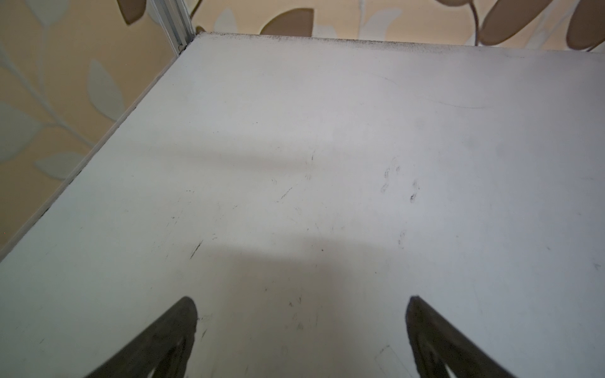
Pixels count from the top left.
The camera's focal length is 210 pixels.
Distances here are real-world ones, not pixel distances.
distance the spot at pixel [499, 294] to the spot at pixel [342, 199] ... 12.1 cm
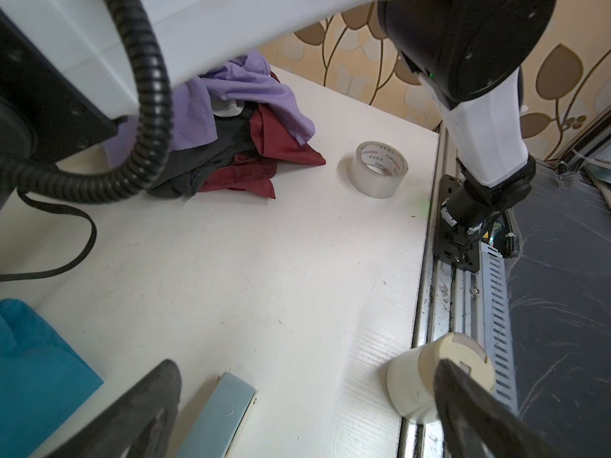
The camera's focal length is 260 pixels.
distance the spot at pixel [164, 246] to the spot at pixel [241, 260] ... 10.2 cm
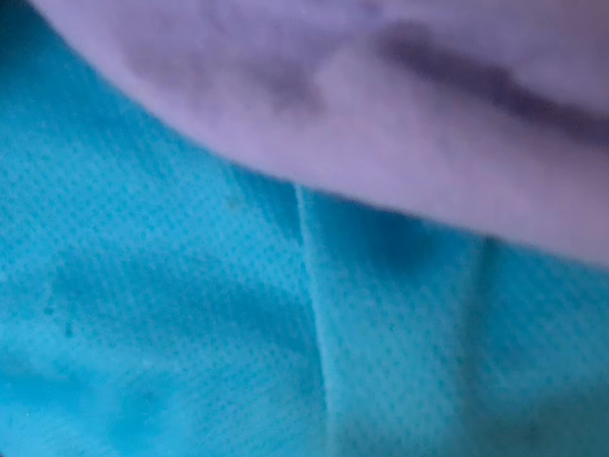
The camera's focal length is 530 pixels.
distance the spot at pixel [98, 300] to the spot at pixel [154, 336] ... 1.0 cm
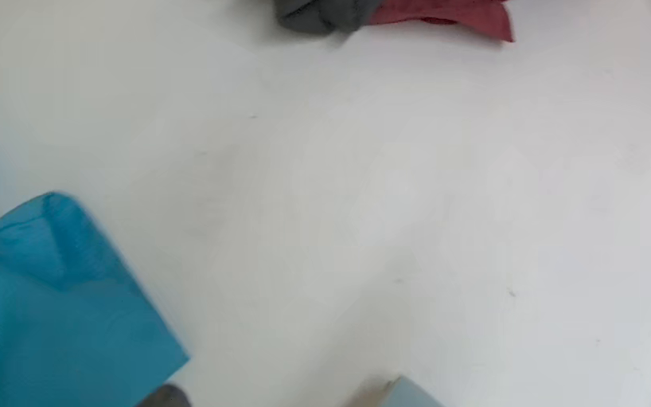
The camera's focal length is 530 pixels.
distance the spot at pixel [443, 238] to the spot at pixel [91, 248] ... 20.7 cm
